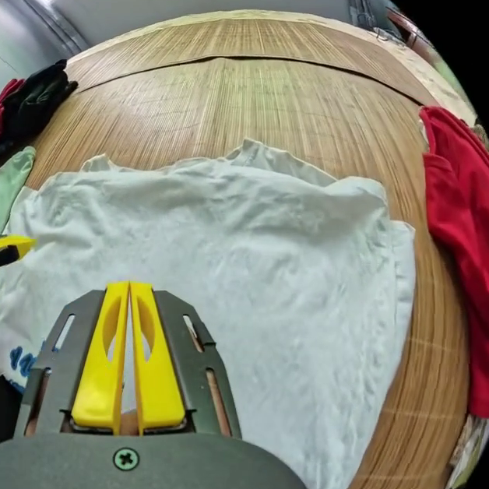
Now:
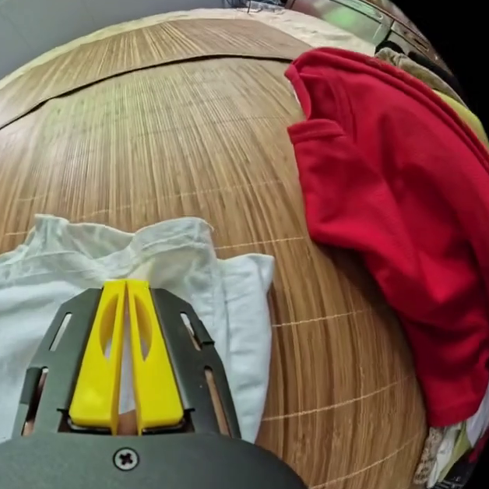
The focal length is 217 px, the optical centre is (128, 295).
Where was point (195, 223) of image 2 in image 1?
[381, 188]
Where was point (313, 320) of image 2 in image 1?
[428, 281]
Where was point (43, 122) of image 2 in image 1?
[217, 73]
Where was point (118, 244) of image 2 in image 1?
[323, 180]
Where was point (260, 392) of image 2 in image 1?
[409, 305]
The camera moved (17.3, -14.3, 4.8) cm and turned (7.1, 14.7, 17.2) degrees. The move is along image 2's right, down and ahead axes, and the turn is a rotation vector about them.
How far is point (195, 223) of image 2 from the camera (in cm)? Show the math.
In image 1: (381, 188)
Lens distortion: too large to triangulate
Depth ≈ 19.9 cm
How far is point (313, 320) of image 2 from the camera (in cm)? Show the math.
In image 1: (428, 281)
Lens distortion: too large to triangulate
Depth ≈ 17.2 cm
